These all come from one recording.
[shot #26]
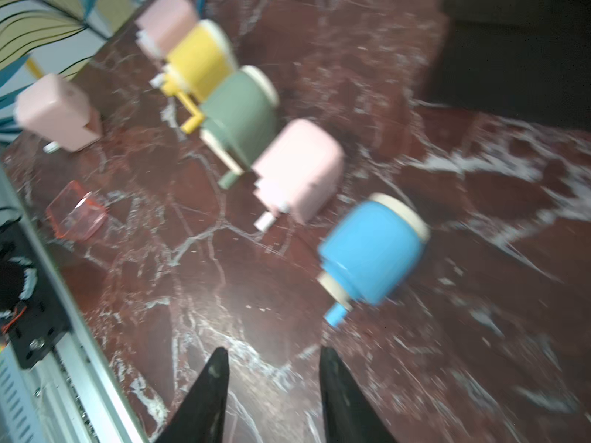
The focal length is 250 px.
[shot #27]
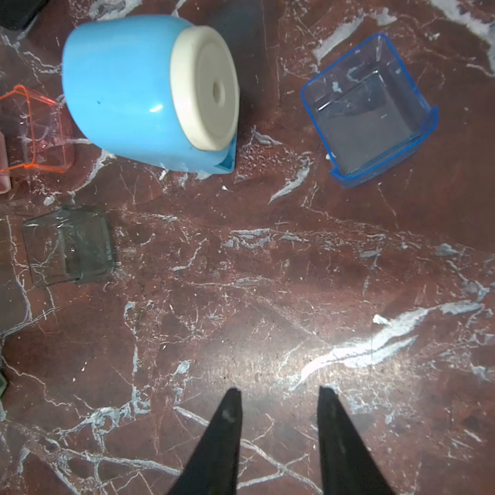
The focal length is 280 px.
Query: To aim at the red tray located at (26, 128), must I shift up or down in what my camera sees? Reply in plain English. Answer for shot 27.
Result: Aiming the end effector at the red tray located at (26, 128) requires, in the camera image, a move up.
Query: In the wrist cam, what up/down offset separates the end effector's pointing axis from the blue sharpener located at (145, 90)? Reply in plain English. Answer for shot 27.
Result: The gripper-frame vertical offset from the gripper line to the blue sharpener located at (145, 90) comes out to 0.089 m up.
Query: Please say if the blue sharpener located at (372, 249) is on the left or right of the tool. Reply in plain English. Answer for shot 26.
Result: Relative to the gripper, the blue sharpener located at (372, 249) is on the right.
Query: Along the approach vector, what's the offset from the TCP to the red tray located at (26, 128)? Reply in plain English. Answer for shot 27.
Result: Along where the gripper points, the separation between its tips and the red tray located at (26, 128) is 0.198 m.
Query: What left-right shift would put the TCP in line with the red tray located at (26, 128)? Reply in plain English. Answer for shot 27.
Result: The TCP must translate sideways to align with the red tray located at (26, 128), by 0.225 m left.
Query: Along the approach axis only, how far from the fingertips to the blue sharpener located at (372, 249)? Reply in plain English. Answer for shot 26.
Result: Looking down the gripper's axis, the fingertips are behind the blue sharpener located at (372, 249) by 0.083 m.
